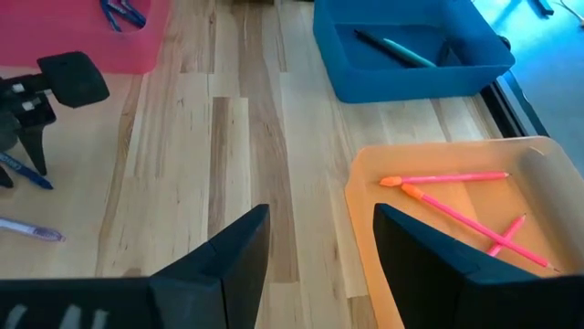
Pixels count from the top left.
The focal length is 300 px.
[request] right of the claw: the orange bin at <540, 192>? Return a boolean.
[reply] true
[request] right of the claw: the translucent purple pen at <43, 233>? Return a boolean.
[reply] false
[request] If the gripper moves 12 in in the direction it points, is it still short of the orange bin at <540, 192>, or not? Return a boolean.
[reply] false
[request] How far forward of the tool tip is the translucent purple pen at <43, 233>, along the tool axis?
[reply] Approximately 13.0 cm.
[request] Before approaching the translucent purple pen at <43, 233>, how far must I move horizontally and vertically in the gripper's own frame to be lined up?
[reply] Left: 24.2 cm / down: 9.5 cm.
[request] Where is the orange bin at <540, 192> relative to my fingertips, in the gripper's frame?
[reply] Right: 29.1 cm / down: 10.4 cm / forward: 23.4 cm.
